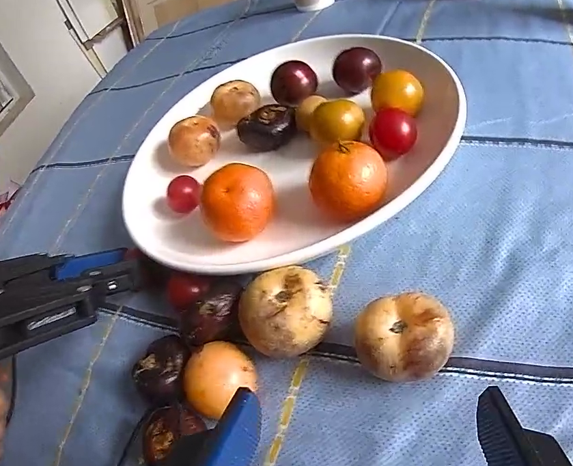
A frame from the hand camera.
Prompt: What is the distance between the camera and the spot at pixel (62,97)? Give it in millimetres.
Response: 1355 millimetres

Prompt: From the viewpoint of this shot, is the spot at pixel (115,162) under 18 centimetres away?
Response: no

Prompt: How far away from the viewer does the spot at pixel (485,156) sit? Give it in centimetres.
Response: 25.2 centimetres

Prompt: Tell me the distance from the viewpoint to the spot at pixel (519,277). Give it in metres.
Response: 0.191 metres

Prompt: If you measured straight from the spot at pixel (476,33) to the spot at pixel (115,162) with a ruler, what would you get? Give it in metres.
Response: 0.400 metres

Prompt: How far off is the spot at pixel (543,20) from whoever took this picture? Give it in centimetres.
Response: 35.0 centimetres

